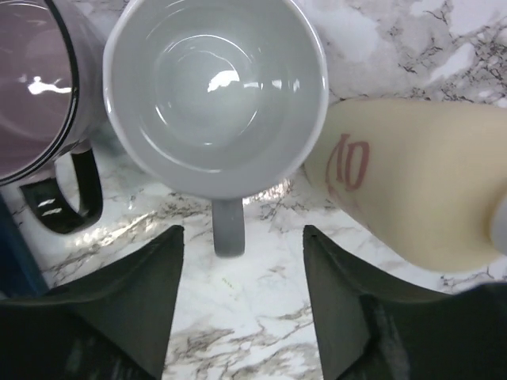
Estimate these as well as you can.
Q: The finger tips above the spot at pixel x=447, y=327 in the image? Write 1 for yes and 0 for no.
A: 1
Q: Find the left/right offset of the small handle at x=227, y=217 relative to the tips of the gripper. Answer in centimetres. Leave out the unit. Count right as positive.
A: -0.7
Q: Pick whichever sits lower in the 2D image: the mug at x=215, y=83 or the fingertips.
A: the fingertips
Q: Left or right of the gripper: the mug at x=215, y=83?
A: left
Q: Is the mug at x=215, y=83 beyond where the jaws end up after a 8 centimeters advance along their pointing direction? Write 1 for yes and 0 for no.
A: 1
